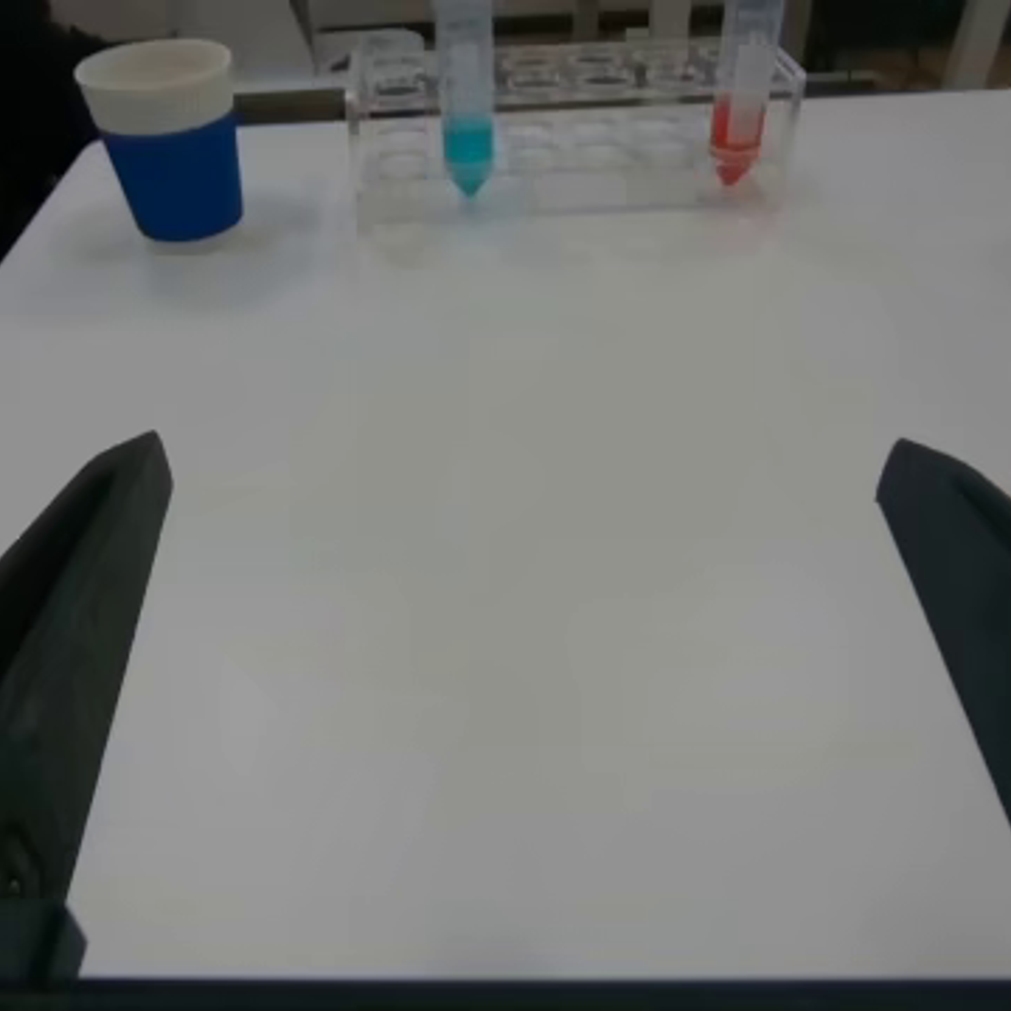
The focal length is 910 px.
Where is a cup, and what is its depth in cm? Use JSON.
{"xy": [161, 158], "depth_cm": 45.4}
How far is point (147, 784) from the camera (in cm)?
25.9
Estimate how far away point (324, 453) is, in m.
0.363
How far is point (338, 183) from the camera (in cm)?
55.1
